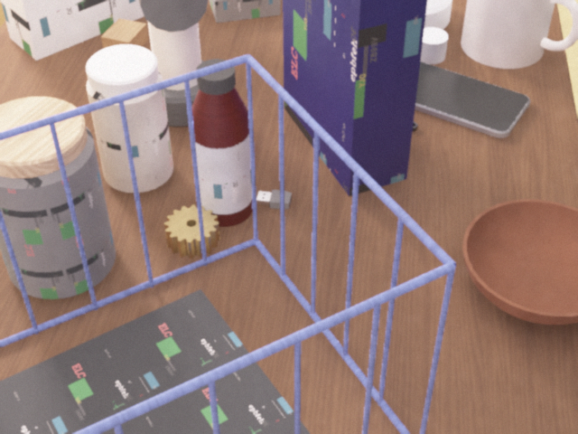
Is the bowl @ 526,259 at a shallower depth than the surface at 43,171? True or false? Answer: false
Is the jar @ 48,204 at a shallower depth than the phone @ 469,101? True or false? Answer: true
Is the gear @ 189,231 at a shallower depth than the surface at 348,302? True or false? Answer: false
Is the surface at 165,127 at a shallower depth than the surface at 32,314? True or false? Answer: false
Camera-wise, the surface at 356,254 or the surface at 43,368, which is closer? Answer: the surface at 43,368
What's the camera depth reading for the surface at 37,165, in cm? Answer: approximately 60.3cm
